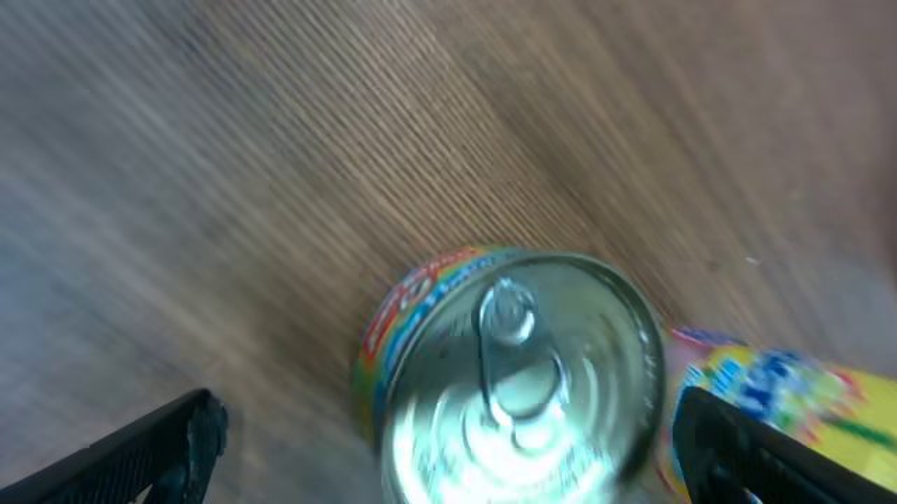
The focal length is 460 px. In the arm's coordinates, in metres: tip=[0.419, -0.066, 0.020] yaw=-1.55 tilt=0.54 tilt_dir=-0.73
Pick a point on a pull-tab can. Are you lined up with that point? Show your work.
Pull-tab can: pixel (512, 378)
Going straight down, the gripper lands at: (399, 366)
Error right in the picture ~ 0.017 m
Error up in the picture ~ 0.006 m (measured parallel to the ground, though from here the point appears below the landing spot)
Picture right, in the arm's axes = (cos(yaw), sin(yaw)) = (cos(-1.55), sin(-1.55)) = (0.021, -1.000)
Picture up, in the arm's axes = (-sin(yaw), cos(yaw)) = (1.000, 0.021)
Move = error right * picture right + error up * picture up = 0.017 * (0.021, -1.000) + 0.006 * (1.000, 0.021) = (0.006, -0.017) m
Target = tip + move = (0.419, -0.066) + (0.006, -0.017) = (0.425, -0.083) m
Length of the move = sqrt(0.006**2 + (-0.017)**2) = 0.018 m
Lined up (within 0.02 m)? 0.018 < 0.02, so yes
